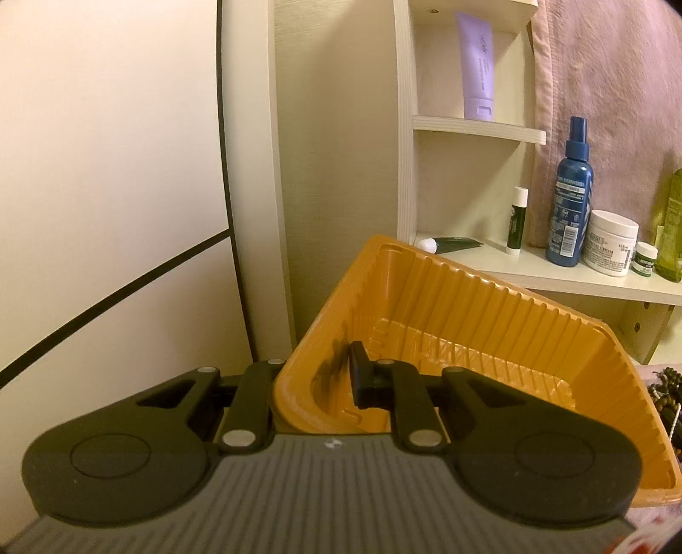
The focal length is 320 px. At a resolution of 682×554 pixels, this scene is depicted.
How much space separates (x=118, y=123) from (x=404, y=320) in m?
0.30

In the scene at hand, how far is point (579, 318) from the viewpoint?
0.22m

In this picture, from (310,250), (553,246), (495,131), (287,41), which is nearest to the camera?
(495,131)

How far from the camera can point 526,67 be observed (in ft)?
0.82

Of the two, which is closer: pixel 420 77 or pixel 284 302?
pixel 420 77

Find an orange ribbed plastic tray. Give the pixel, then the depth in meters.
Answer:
(490, 324), 0.245 meters

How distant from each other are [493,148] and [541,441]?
1.100 feet

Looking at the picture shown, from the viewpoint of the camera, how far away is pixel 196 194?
1.034ft

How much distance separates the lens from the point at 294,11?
0.970ft

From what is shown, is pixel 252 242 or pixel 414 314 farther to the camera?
pixel 252 242

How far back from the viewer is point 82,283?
19.1cm

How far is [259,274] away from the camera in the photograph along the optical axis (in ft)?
1.33

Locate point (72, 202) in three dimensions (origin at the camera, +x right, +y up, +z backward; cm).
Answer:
(-19.3, 5.1, -17.4)

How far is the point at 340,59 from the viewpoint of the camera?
316 millimetres

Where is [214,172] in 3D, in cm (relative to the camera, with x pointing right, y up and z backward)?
(-13.6, 11.3, -33.9)

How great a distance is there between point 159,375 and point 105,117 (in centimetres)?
24.8

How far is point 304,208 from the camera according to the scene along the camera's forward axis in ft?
1.34

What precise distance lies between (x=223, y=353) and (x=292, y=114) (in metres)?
0.32
